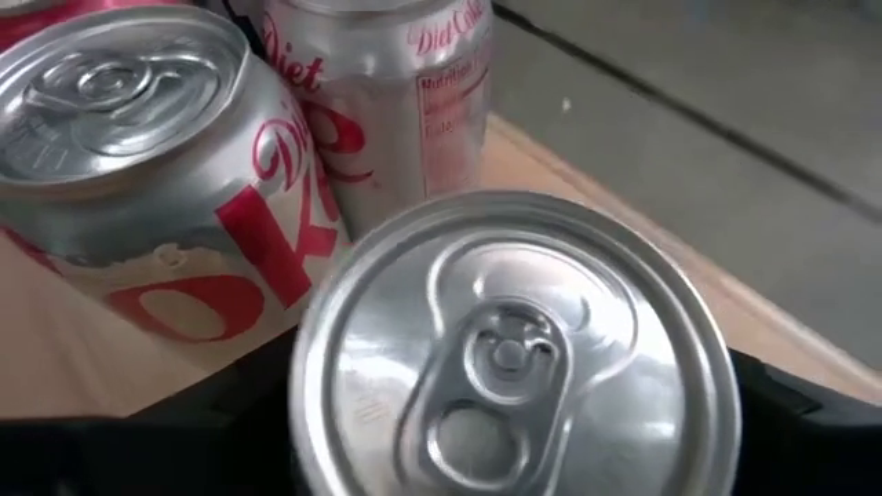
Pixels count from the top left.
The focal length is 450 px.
Of the two upright gridlines in a rule-of-thirds overlay, which one, left or right, is closer to the silver-topped can at x=167, y=200? Return JSON.
=> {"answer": "left"}
In a mirror-image copy of this picture, where would the silver-topped can at x=167, y=200 be relative to the silver can at x=513, y=369: right or left? Return JSON.
=> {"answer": "right"}
If the robot collected items in top-down order as shown in the photo, which of the silver-topped can at x=167, y=200 or the silver can at x=513, y=369 would be collected earlier? Return JSON.
=> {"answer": "the silver-topped can"}
